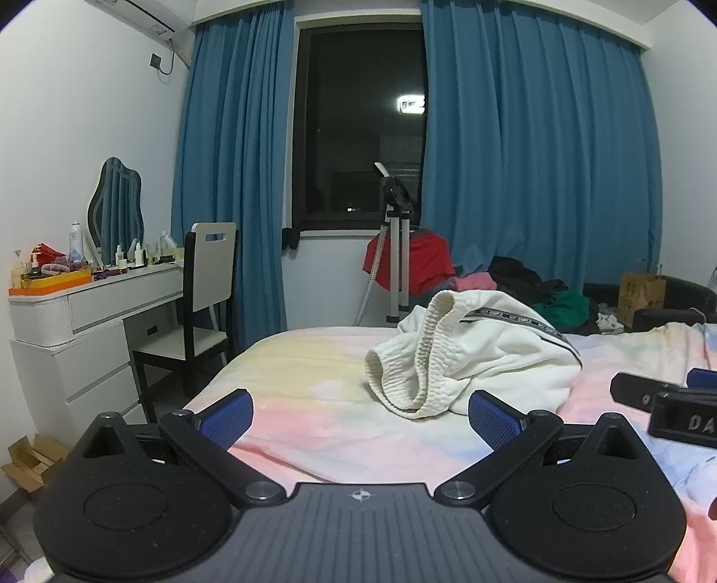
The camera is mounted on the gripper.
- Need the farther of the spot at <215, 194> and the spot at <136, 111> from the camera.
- I think the spot at <215, 194>.
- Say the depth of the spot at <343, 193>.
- Approximately 190 cm.
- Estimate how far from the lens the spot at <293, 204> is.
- 192 cm or so.
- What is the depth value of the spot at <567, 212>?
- Estimated at 161 cm.
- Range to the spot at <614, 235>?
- The spot at <614, 235> sits about 159 cm away.
